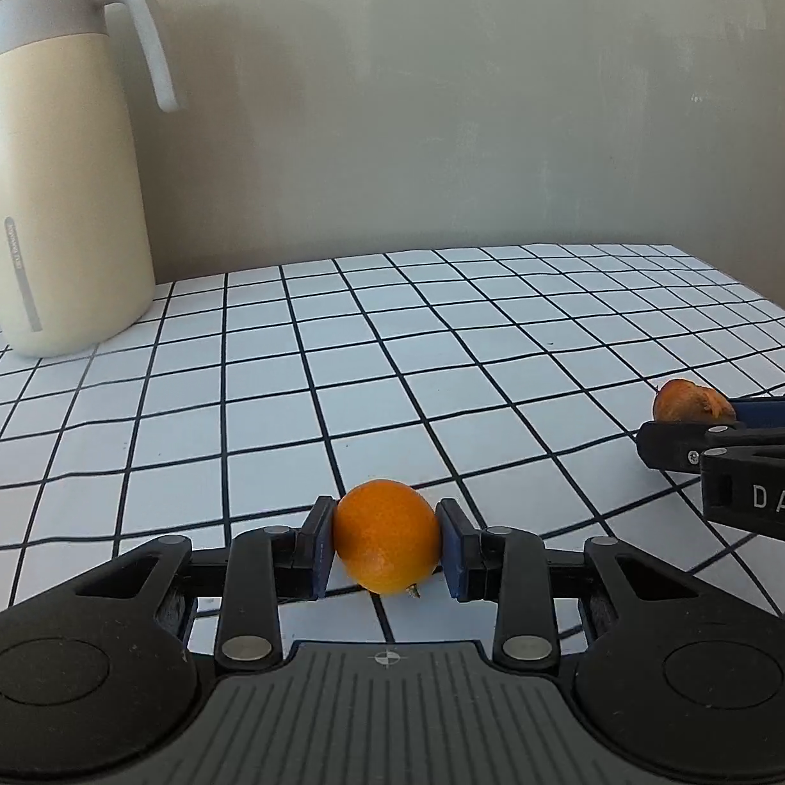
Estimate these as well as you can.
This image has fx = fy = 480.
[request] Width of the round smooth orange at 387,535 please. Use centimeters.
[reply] 3.0 centimeters
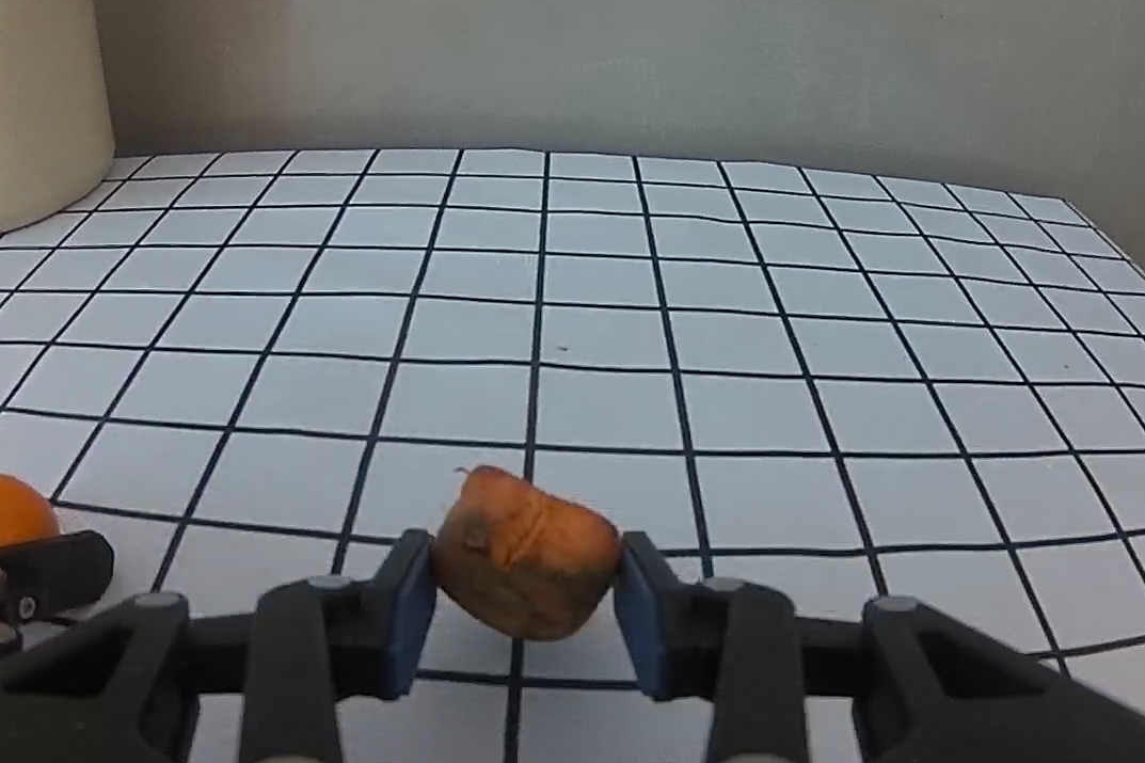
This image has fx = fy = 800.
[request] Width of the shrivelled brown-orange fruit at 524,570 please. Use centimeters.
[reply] 3.0 centimeters
